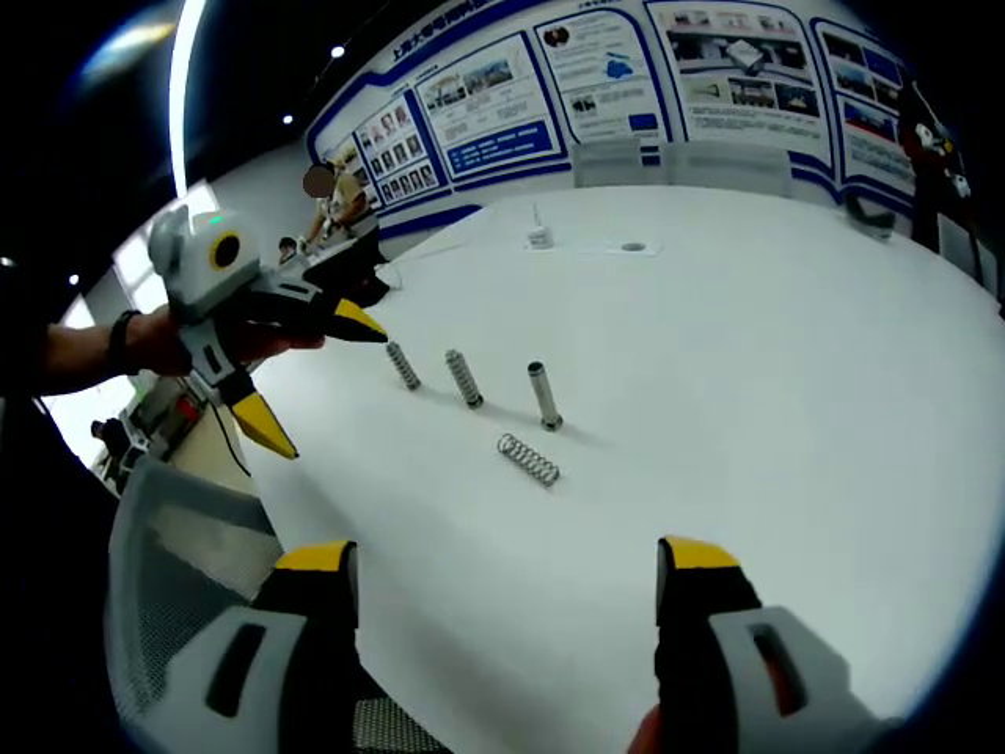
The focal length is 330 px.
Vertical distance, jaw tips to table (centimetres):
6.7
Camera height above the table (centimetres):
19.2
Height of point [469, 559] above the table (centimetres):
0.0
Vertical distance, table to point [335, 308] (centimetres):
13.3
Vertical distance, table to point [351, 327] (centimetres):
11.4
